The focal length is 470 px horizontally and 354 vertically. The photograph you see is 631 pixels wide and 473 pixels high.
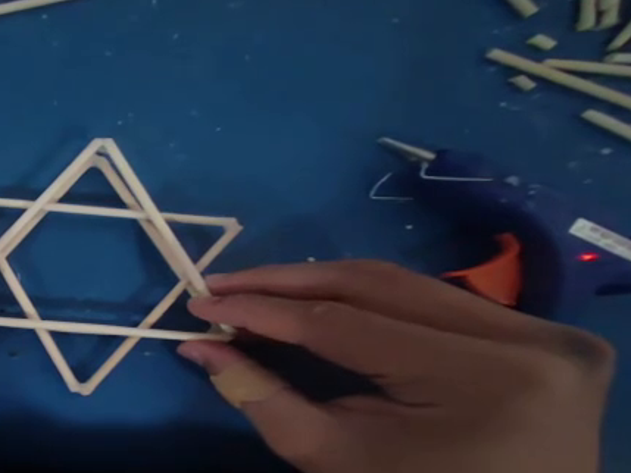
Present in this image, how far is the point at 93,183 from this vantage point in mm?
215

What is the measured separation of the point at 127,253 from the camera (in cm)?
21.3

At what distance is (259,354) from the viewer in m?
0.205

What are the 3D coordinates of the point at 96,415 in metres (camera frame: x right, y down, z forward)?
(-0.073, 0.098, 0.189)

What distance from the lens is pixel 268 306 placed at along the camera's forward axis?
0.186 metres

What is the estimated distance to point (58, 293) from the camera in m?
0.190

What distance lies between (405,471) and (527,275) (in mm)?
139

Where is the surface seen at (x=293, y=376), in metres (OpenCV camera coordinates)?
(-0.001, 0.066, 0.200)

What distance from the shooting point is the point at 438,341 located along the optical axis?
171mm

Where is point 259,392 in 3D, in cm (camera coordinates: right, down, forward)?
(-1.0, 7.0, 18.4)

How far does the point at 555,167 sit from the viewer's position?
330 millimetres

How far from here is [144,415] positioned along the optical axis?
20.0 centimetres

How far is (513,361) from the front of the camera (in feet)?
0.553
